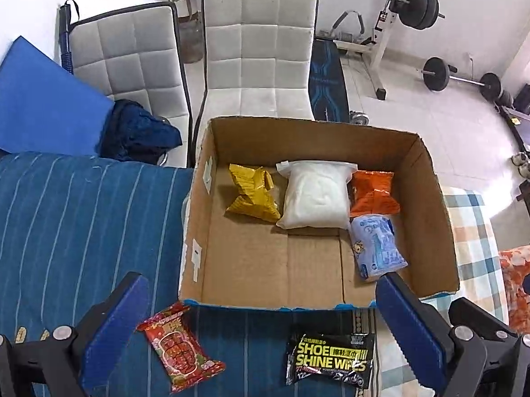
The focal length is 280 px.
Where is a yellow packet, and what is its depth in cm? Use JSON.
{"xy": [250, 193], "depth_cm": 37.4}
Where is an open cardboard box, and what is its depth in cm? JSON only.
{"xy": [435, 202], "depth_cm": 33.4}
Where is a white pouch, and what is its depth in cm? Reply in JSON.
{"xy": [315, 195], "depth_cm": 37.9}
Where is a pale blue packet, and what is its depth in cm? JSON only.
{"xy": [377, 247], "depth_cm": 35.2}
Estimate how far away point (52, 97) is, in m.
0.56
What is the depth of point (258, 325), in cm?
34.1
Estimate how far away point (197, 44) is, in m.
1.68
